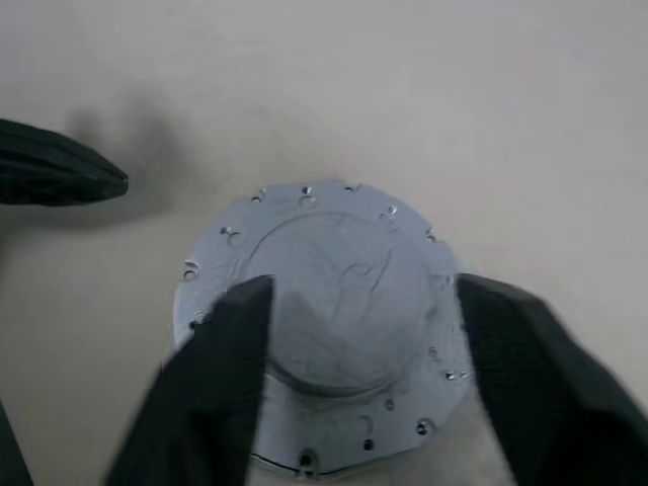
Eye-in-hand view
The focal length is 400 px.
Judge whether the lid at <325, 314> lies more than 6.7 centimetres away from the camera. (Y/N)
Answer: Y
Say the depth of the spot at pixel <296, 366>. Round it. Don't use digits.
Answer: Eleven centimetres
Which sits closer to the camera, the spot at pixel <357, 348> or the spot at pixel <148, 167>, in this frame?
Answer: The spot at pixel <357, 348>
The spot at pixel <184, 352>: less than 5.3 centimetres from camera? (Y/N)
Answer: N
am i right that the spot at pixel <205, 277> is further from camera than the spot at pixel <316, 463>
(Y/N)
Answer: Y
